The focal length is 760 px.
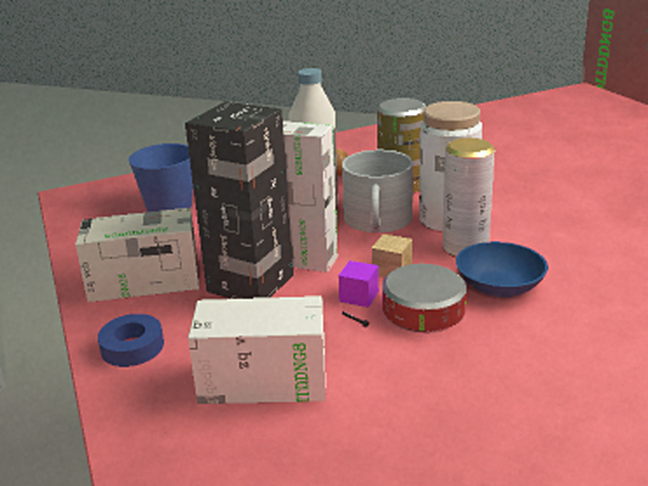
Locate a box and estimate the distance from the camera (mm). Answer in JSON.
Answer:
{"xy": [241, 200], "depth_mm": 766}

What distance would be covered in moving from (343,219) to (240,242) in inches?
9.33

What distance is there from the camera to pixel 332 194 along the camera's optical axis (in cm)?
86.3

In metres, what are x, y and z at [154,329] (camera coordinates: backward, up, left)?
(-0.762, -0.088, 0.172)

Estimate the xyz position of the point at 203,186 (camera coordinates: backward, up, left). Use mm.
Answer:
(-783, 59, 126)

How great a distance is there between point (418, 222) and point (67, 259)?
44.9cm

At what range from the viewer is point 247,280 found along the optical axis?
0.814 metres

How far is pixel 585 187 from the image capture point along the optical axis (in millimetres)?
1052

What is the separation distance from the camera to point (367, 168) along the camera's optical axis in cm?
101.2

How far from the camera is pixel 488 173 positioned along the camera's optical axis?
84.7 centimetres

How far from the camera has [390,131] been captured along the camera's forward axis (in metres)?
1.009

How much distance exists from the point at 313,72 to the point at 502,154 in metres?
0.363

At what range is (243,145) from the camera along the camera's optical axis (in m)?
0.733

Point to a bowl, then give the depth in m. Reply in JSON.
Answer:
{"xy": [502, 268], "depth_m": 0.866}

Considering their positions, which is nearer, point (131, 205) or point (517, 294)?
point (517, 294)

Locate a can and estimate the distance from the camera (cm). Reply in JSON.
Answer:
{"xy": [467, 193], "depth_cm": 85.2}

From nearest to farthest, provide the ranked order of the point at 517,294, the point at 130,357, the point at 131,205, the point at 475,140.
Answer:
the point at 130,357 < the point at 517,294 < the point at 475,140 < the point at 131,205

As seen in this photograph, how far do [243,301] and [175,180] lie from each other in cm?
34.7

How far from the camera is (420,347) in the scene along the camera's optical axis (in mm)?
755

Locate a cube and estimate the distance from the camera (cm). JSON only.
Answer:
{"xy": [392, 254], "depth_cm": 85.1}
